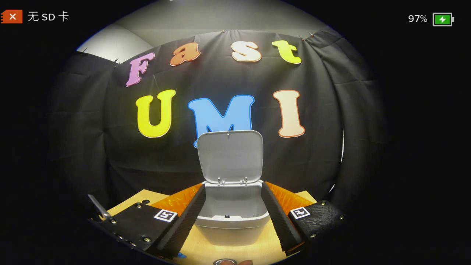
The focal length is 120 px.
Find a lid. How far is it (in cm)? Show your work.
Position in the image: (231, 148)
Edges: (199, 158), (262, 156)
Size in the image = sqrt((262 - 199)^2 + (158 - 156)^2) = 63 px
Actual size ≈ 19.0 cm
Distance from the camera = focal length * actual size / size in the image = 120 * 19.0 / 63 = 36.2 cm
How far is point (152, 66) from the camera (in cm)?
54.2
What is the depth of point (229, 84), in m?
0.578
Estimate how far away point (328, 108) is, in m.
0.554
